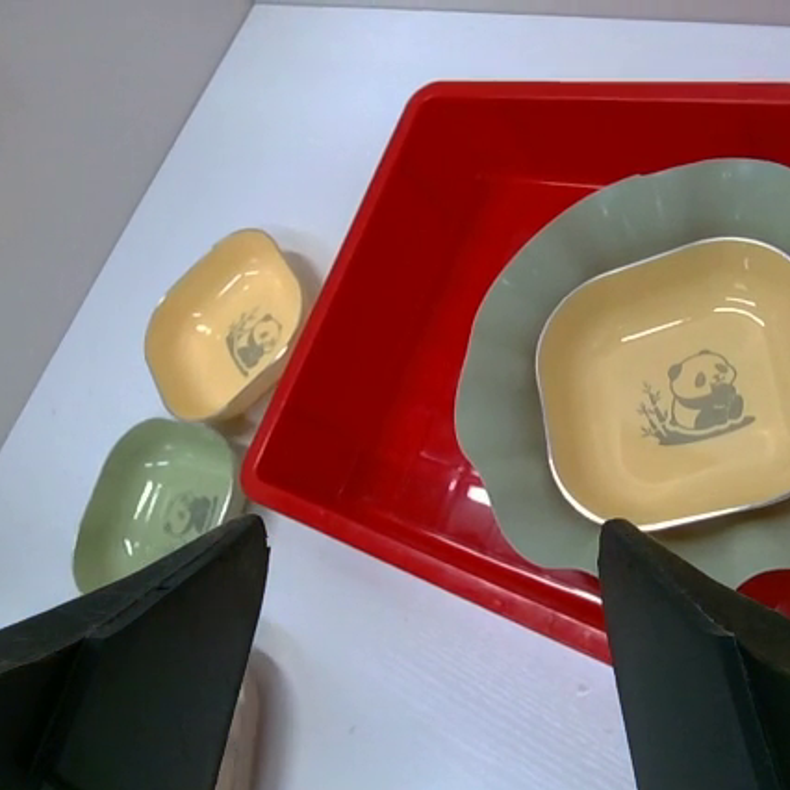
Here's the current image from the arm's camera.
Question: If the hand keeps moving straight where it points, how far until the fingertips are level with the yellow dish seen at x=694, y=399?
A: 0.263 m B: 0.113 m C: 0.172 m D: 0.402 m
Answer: C

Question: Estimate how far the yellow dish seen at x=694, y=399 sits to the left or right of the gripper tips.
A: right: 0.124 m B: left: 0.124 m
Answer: A

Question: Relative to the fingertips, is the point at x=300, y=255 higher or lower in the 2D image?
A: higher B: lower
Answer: A

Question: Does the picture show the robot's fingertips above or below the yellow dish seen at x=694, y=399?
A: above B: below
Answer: B

